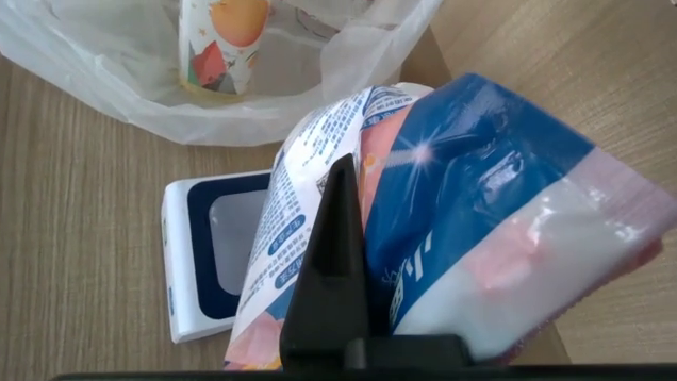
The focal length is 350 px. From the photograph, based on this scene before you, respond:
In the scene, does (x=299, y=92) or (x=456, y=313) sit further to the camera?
(x=299, y=92)

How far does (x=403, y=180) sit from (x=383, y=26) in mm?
291

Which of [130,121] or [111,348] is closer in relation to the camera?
[111,348]

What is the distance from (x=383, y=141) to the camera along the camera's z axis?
3.49 inches

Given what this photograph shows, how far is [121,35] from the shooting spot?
277mm

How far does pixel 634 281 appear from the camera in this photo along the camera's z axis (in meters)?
0.272

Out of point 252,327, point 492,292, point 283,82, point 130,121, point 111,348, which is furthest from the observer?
point 283,82

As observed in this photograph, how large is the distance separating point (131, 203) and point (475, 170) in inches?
9.48

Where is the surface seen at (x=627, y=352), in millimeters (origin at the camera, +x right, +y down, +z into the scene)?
(231, 130, 278)

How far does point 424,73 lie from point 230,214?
336 mm

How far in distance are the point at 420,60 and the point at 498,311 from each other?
0.441 metres

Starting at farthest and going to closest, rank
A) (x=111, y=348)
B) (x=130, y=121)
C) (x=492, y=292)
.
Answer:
1. (x=130, y=121)
2. (x=111, y=348)
3. (x=492, y=292)

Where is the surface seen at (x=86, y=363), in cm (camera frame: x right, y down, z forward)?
(-14.2, 9.8, 19.4)

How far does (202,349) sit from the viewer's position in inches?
8.70

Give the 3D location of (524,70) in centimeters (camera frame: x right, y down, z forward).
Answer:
(18.8, -12.1, 35.0)

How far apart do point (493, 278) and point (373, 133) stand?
1.93 inches

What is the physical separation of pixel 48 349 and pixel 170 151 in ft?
0.472

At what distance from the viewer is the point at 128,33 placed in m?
0.282

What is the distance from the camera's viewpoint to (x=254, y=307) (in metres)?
0.128

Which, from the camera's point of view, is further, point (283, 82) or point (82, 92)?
point (283, 82)

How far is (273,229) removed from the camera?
0.138 meters

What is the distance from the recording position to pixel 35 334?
190 millimetres

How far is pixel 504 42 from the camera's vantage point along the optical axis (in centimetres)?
36.9
